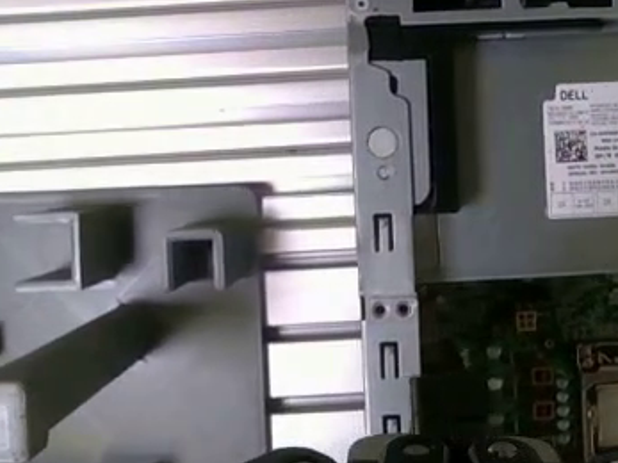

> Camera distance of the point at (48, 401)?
27.5 centimeters.
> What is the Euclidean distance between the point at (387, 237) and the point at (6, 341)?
27.0 centimeters.
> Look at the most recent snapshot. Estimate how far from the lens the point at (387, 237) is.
20.7 centimeters.
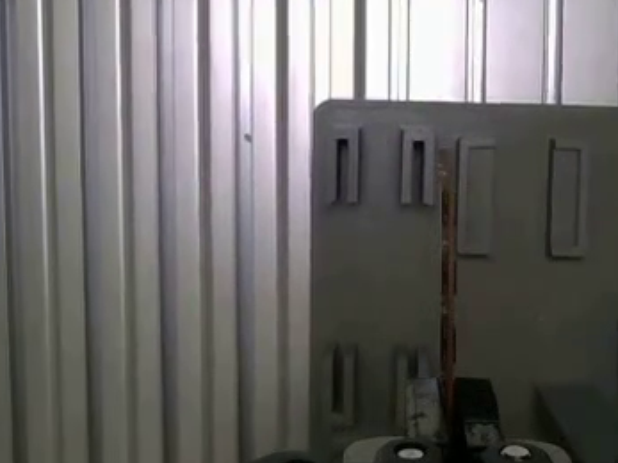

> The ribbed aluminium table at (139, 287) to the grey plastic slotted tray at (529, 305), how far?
20.1 centimeters.
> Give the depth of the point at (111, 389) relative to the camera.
38.5 centimeters.
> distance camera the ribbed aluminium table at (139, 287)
37.7 centimeters.
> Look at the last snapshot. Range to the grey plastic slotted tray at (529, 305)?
35.2 centimeters.
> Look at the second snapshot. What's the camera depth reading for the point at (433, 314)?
35.7 centimeters.
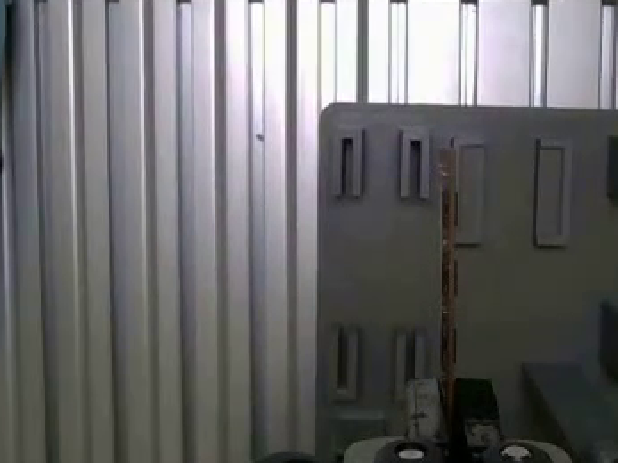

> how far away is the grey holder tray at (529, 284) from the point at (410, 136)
10.9 centimeters.
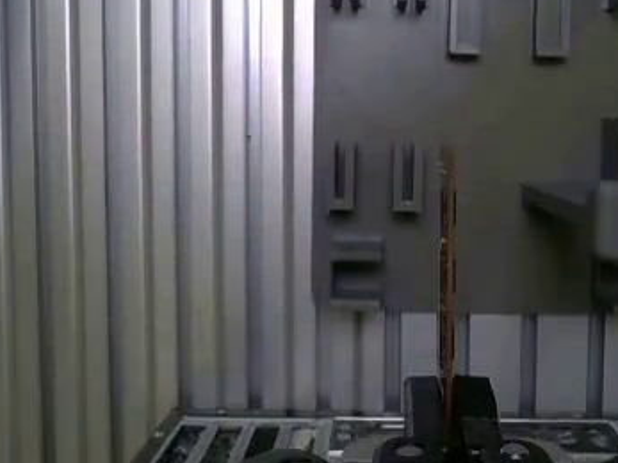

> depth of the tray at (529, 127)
37.4 centimeters.
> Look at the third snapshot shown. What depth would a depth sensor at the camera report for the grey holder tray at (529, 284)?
38.4 centimeters.
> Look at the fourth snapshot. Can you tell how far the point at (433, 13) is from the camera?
37.1 centimeters.
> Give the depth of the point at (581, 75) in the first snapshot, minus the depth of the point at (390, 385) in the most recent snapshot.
-20.0 centimeters.
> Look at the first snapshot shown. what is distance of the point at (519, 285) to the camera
35.8 centimeters.
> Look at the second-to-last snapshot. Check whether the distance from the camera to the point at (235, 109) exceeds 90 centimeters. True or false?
False.
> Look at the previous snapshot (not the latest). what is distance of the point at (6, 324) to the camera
42.3 centimeters.
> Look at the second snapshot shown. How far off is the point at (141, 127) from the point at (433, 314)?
17.6 centimeters.
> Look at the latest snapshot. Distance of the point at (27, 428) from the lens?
42.9 centimeters.
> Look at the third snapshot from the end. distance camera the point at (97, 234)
37.6 centimeters.
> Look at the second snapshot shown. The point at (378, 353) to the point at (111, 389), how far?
14.1 centimeters.
